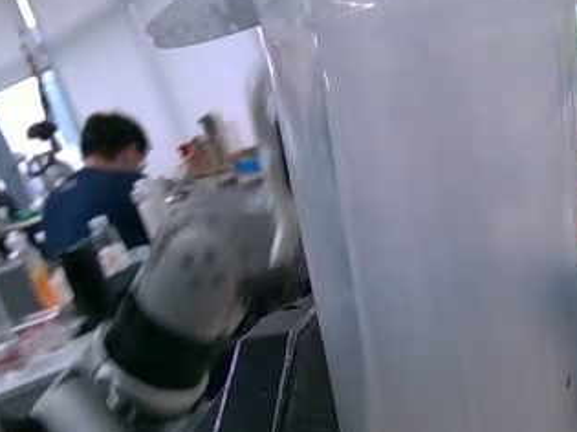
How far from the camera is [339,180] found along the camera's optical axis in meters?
0.078

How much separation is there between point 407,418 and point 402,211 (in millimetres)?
24

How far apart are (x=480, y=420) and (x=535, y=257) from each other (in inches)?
0.77

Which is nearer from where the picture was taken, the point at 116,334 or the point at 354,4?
the point at 354,4

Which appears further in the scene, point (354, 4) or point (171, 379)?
point (171, 379)

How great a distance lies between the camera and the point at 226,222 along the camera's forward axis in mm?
345

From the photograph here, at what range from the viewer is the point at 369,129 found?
75 mm

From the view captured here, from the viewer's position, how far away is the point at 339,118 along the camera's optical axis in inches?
3.01

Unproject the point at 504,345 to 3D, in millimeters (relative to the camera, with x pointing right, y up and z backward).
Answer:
(24, -14, -77)

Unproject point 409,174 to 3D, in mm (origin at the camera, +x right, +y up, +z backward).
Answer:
(13, 4, -75)

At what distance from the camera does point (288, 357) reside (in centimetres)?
8.0

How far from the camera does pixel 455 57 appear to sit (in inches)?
2.84

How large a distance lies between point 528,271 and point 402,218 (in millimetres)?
15

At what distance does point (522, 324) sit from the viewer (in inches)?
3.02

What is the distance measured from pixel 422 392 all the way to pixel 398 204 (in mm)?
22

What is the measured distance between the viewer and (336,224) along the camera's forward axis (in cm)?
8.0

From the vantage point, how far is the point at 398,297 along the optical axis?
7.7cm

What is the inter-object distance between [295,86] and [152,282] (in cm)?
28.3

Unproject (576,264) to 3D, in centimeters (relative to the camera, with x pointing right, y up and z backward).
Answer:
(3.2, -0.5, -7.8)
